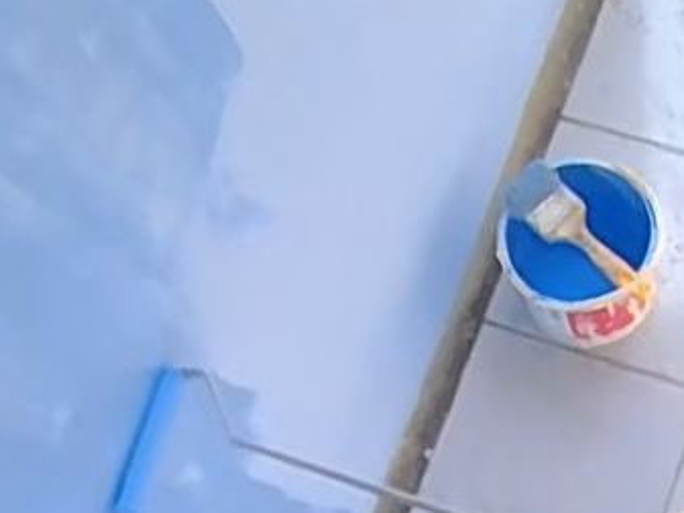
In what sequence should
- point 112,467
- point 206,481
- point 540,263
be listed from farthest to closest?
point 540,263 → point 206,481 → point 112,467

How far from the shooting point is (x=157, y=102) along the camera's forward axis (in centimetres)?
75.5

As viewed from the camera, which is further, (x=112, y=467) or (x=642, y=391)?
(x=642, y=391)

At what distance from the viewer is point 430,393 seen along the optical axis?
1.419m

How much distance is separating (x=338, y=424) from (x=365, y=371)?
0.070 m

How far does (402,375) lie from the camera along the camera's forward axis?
136.2cm

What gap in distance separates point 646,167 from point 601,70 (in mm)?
157

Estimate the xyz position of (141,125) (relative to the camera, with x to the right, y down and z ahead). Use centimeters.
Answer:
(-11.9, -7.9, 74.6)

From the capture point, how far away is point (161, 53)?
0.745 m

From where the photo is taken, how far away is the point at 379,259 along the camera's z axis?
132.0cm

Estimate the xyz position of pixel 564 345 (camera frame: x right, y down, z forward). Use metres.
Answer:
(0.277, 0.110, 1.401)

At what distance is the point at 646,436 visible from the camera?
1.366 m

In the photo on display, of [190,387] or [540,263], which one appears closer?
[190,387]

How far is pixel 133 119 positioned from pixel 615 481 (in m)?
0.862

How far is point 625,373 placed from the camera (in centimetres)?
138.0

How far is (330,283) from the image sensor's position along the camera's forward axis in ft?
4.201

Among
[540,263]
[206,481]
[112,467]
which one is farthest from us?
[540,263]

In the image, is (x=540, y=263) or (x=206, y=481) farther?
(x=540, y=263)

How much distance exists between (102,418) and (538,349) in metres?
0.729

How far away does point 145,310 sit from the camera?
0.808 meters

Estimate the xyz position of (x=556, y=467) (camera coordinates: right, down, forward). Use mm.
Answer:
(265, 262, 1388)

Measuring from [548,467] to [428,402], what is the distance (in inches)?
6.72

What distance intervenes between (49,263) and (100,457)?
0.167 metres
